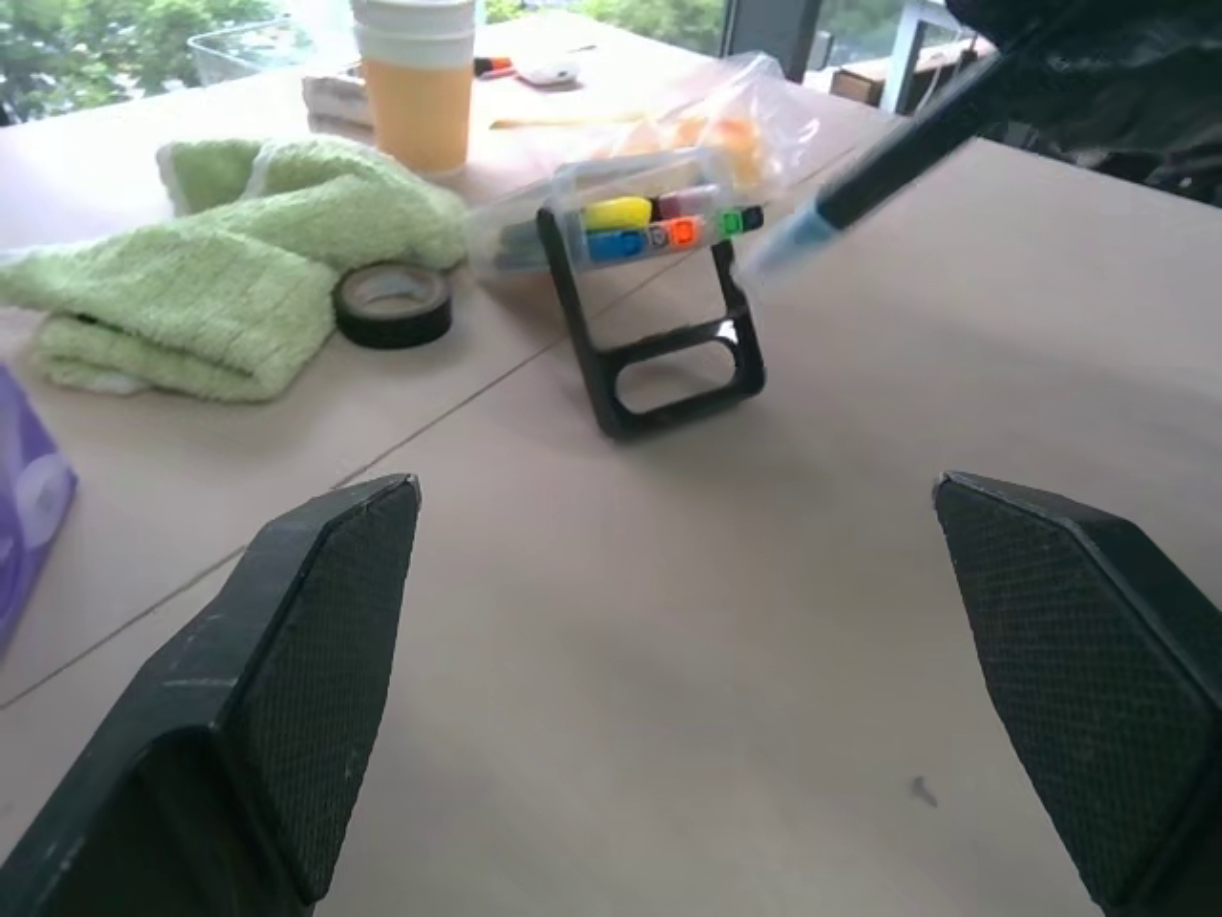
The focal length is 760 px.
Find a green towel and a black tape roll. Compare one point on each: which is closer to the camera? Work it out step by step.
Green towel: at (205, 304), depth: about 28.0 cm
Black tape roll: at (392, 304), depth: about 33.1 cm
Compare the depths: 28.0 < 33.1
Answer: green towel
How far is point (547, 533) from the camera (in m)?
0.26
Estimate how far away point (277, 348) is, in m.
0.29
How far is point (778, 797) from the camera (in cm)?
19.5
